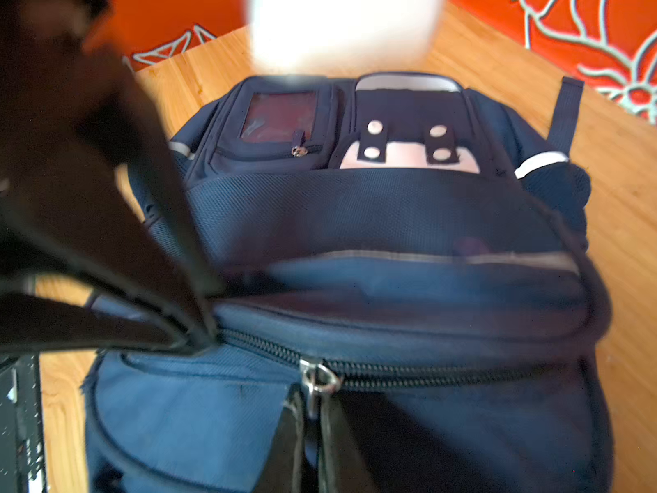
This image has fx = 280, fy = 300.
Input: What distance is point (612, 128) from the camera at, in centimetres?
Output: Looks like 35.3 centimetres.
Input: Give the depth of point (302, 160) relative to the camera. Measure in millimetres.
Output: About 270 millimetres.
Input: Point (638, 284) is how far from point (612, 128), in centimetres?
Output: Approximately 19.5 centimetres.
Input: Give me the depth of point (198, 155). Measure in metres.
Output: Close to 0.276 metres.
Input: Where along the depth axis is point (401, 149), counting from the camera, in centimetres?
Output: About 26.0 centimetres.
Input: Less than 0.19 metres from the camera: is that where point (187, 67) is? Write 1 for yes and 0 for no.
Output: 0
